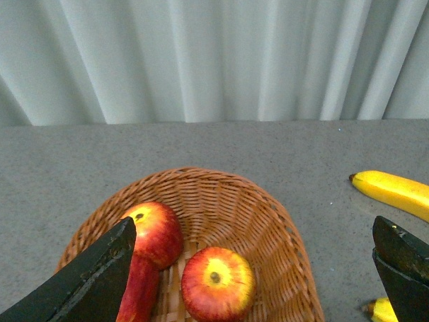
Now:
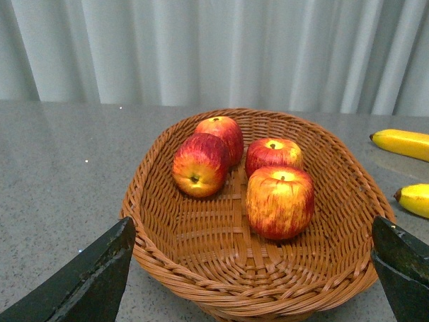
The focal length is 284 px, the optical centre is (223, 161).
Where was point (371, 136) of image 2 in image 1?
[351, 177]
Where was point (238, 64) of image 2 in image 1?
[189, 75]
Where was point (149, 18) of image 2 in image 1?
[62, 24]
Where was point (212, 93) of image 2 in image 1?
[165, 103]
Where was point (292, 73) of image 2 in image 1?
[259, 78]
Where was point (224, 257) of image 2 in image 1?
out of view
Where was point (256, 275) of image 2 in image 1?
out of view
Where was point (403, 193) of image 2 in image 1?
[375, 312]
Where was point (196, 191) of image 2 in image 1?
out of view
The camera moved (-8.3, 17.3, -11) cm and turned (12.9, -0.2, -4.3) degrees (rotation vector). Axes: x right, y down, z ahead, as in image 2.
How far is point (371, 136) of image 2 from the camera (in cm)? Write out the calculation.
Same point in image 1: (351, 177)
Lens distortion: small
Without the rotation = (351, 177) rotated by (-12.9, 0.2, 4.3) degrees = (354, 253)
Parallax in y = 253 - 136 = 117 px
Pixels from centre = 253 - 161 = 92 px
Depth = (focal length * move down - pixels from centre * move ahead) / parallax = (284 * 17.3 - 92 * (-11)) / 117 = (4913.2 - (-1012)) / 117 = 5925.2 / 117 = 50.6 cm
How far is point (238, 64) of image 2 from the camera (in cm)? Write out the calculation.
Same point in image 1: (189, 75)
Lens distortion: small
Without the rotation = (189, 75) rotated by (-12.9, 0.2, 4.3) degrees = (195, 139)
Parallax in y = 139 - 64 = 75 px
Pixels from centre = 139 - 161 = -22 px
Depth = (focal length * move down - pixels from centre * move ahead) / parallax = (284 * 17.3 - (-22) * (-11)) / 75 = (4913.2 - 242) / 75 = 4671.2 / 75 = 62.3 cm
